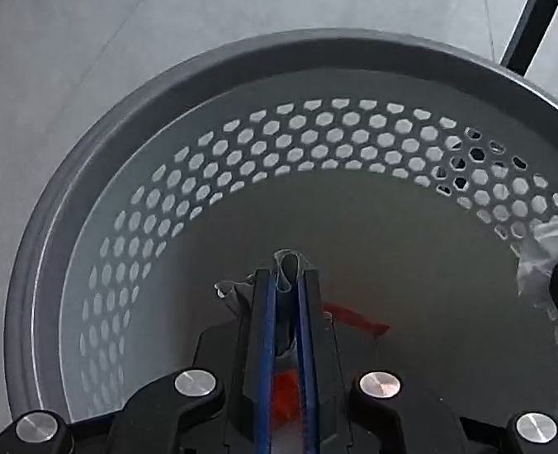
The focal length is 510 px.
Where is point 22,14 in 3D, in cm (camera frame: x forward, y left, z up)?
(93.3, 56.7, 44.6)

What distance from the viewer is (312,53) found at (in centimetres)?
23.0

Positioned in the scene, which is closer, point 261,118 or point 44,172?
point 261,118

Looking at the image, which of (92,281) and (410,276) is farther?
(410,276)

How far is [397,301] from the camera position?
13.31 inches

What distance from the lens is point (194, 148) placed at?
0.237 m

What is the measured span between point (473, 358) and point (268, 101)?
0.201 m

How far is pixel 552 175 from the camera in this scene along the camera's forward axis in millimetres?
227

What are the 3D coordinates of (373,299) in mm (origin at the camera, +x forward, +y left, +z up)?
(345, -65, -51)

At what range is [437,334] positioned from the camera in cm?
32.2

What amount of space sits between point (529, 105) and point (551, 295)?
12.7 centimetres

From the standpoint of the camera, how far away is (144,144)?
0.679ft

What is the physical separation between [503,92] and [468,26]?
3.118 ft

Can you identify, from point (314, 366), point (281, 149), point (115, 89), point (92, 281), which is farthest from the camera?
point (115, 89)

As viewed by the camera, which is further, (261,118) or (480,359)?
(480,359)

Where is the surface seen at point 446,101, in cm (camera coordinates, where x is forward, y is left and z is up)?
(24.2, -8.6, 6.3)

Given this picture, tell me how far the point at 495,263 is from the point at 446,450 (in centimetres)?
23.8

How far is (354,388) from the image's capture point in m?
0.083

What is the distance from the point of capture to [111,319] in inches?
8.66

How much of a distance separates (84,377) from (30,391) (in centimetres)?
4.0

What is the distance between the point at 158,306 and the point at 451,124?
0.186m

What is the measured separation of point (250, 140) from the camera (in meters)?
0.259

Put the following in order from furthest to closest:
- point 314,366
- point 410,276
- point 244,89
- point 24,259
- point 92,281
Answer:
point 410,276 → point 244,89 → point 92,281 → point 24,259 → point 314,366
